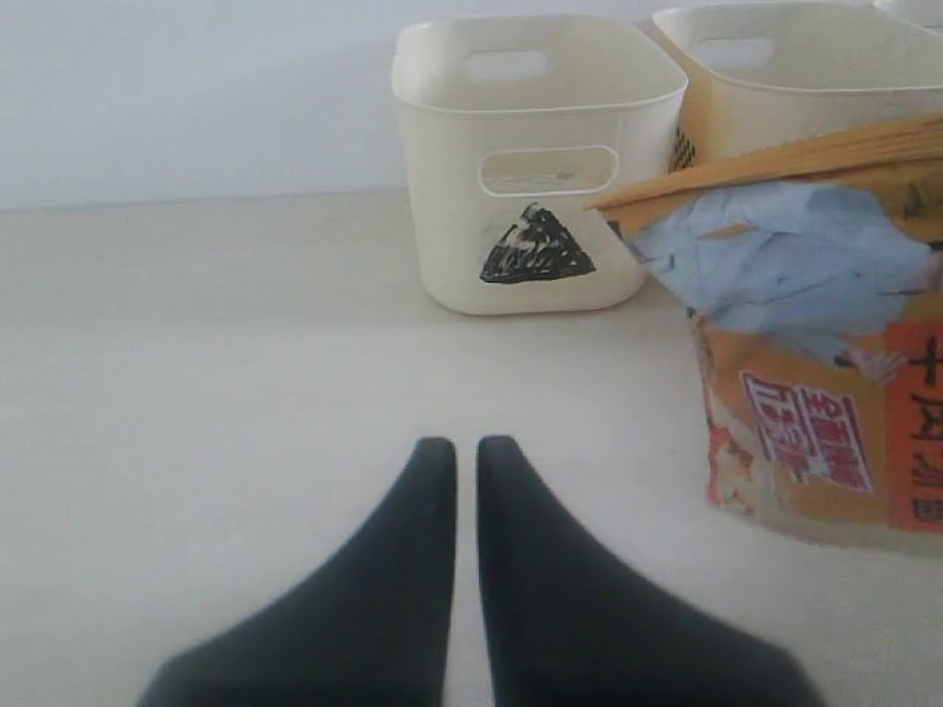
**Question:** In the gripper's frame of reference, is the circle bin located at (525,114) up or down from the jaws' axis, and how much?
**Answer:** Up 1.5 inches.

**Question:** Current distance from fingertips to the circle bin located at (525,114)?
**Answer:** Approx. 12.3 inches.

